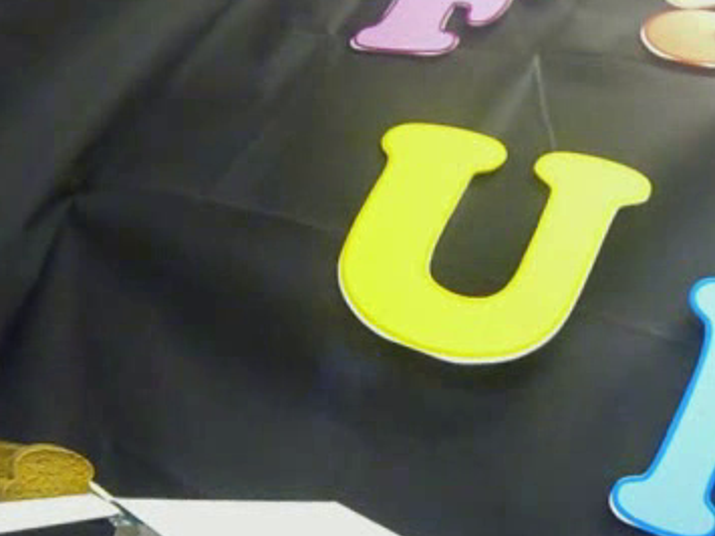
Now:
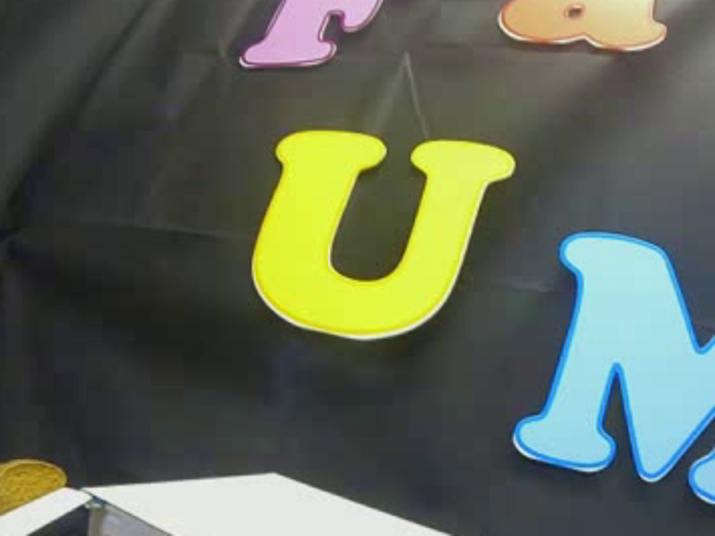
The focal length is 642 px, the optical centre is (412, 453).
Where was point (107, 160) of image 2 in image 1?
[194, 129]
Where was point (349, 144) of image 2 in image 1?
[465, 143]
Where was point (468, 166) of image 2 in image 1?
[598, 185]
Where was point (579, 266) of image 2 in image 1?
[708, 315]
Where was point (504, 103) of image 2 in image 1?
[639, 124]
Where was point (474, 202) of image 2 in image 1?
[601, 226]
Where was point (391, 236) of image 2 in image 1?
[503, 251]
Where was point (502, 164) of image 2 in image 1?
[637, 187]
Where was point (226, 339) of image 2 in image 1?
[299, 342]
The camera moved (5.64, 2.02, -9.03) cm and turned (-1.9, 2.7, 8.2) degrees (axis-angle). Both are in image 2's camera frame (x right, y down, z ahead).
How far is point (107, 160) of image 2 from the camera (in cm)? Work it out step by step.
Match in image 1: (194, 129)
Lens distortion: too large to triangulate
Estimated depth ≈ 90.8 cm
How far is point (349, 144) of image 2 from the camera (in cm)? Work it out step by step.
Match in image 1: (465, 143)
Lens distortion: too large to triangulate
Estimated depth ≈ 79.3 cm
